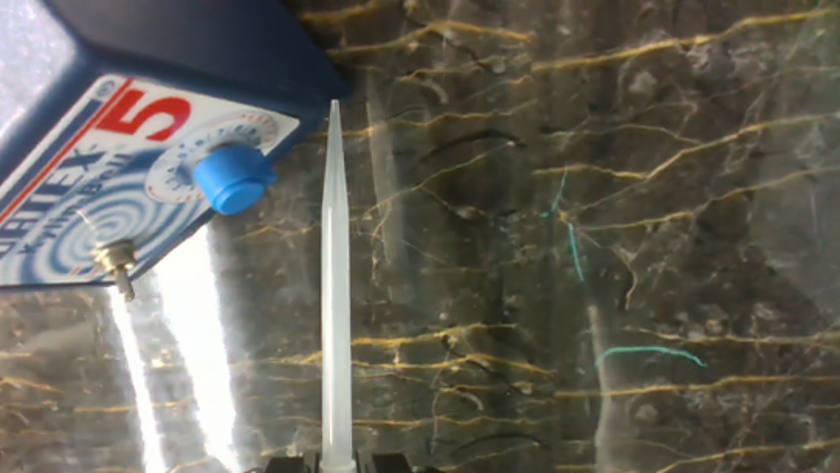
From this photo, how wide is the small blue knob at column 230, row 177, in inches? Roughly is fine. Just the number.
1
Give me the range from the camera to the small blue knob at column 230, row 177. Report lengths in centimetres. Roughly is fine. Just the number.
23
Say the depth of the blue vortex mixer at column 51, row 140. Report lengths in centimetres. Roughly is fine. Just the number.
18
